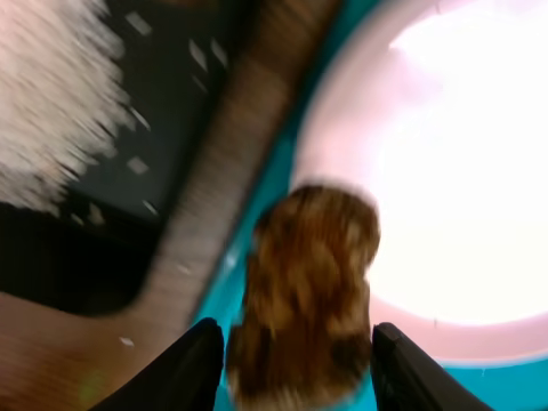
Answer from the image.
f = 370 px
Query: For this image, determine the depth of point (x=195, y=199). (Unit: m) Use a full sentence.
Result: Relative to the camera, point (x=195, y=199) sits at a depth of 0.174 meters.
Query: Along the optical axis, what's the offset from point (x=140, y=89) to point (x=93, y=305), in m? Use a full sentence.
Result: Seen from the camera, point (x=93, y=305) lies further off than point (x=140, y=89) by about 0.055 meters.
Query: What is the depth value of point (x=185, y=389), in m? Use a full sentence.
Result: Point (x=185, y=389) appears at a camera distance of 0.069 meters.
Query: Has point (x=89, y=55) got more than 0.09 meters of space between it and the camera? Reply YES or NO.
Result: YES
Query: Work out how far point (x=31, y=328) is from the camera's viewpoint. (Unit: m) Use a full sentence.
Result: The camera's distance to point (x=31, y=328) comes out to 0.216 meters.
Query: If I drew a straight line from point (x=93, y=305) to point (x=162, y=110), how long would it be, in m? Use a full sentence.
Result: The actual distance between point (x=93, y=305) and point (x=162, y=110) is close to 0.118 meters.
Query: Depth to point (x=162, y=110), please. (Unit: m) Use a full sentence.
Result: Point (x=162, y=110) is at a depth of 0.155 meters.
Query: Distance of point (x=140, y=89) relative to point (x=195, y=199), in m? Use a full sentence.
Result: As the crow flies, point (x=195, y=199) to point (x=140, y=89) is 0.052 meters.
